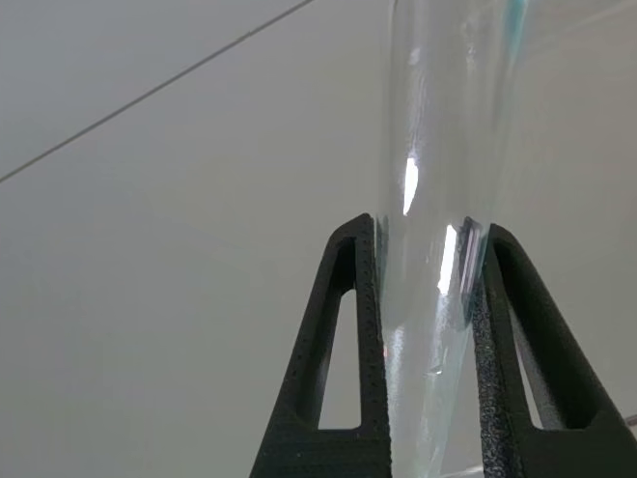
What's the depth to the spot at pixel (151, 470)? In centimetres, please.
About 49.4 centimetres.
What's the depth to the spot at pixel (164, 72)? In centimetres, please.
About 60.8 centimetres.
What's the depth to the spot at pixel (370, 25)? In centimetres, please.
About 50.6 centimetres.
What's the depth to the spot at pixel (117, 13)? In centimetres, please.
About 66.9 centimetres.
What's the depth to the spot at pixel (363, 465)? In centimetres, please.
About 7.6 centimetres.
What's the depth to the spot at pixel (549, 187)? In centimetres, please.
About 39.6 centimetres.
